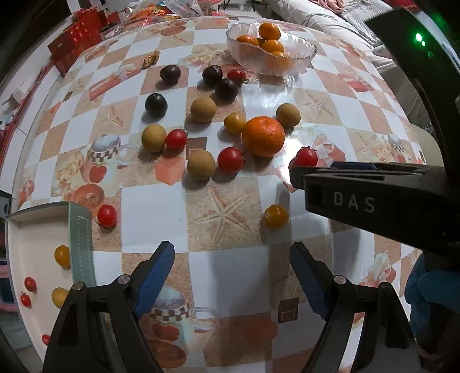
Q: If this photo were mirrored horizontally, would the tan round fruit near column 201, row 163 appear to the right or left of the yellow cherry tomato near column 277, row 215?
A: Right
Q: Suppose wrapping paper unrolled sideways across the frame reached the tan round fruit near column 201, row 163 first and the yellow cherry tomato near column 277, row 215 second. Which edge, left or right, did it start at?
A: Left
